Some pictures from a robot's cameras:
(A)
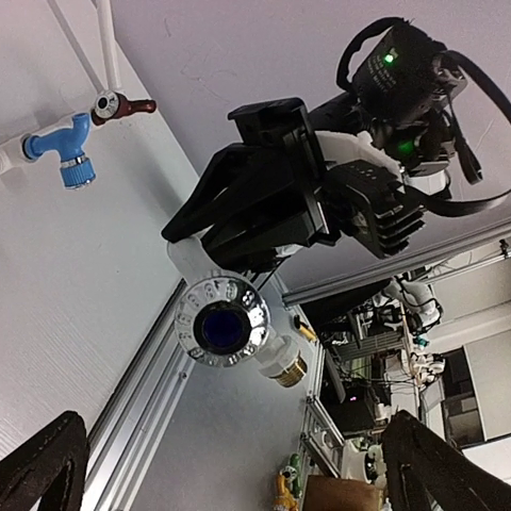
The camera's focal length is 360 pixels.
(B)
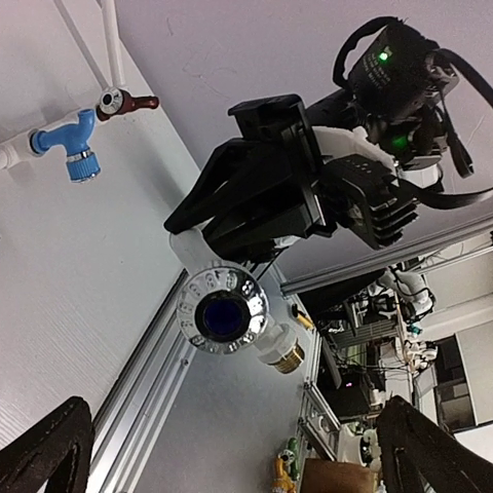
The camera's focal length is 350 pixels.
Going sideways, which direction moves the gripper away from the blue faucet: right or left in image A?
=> right
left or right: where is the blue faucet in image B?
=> left
